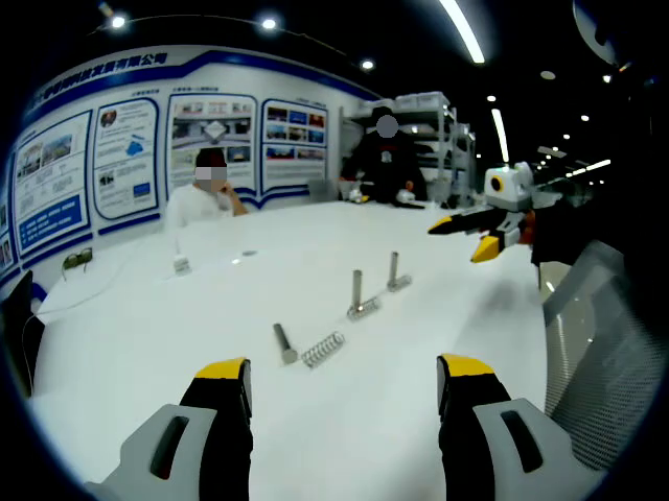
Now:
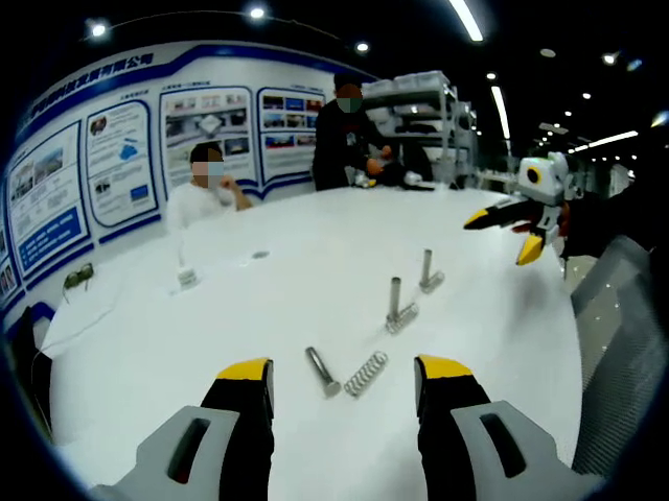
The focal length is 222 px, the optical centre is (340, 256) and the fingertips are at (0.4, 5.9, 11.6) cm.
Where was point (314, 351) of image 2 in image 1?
[280, 327]
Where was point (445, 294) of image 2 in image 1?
[411, 293]
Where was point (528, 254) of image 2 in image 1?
[483, 252]
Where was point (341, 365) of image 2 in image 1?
[301, 339]
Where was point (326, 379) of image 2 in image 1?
[285, 348]
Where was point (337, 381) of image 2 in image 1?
[294, 350]
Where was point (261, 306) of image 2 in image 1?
[244, 293]
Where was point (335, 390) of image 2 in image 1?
[292, 358]
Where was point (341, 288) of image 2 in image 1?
[315, 283]
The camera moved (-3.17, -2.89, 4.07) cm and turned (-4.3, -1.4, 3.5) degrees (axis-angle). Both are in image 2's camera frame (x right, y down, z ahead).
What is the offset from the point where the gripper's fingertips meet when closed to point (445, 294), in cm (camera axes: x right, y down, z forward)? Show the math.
Match in image 1: (411, 293)
Lens distortion: too large to triangulate
Estimated depth ≈ 29.7 cm
Right of the camera ≈ 15.5 cm
Down from the camera ≈ 5.7 cm
Offset = (right, down, depth) - fingertips = (15.5, 5.7, 29.7) - (0.4, 5.9, 11.6) = (15.1, -0.2, 18.1) cm
Would closing now pinch that exact spot? no
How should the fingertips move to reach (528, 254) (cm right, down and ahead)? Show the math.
Match in image 1: (483, 252)
Lens distortion: too large to triangulate
Estimated depth ≈ 17.9 cm
Right of the camera ≈ 20.6 cm
Down from the camera ≈ -0.2 cm
Offset = (right, down, depth) - fingertips = (20.6, -0.2, 17.9) - (0.4, 5.9, 11.6) = (20.2, -6.1, 6.3) cm
Would closing now pinch that exact spot? no
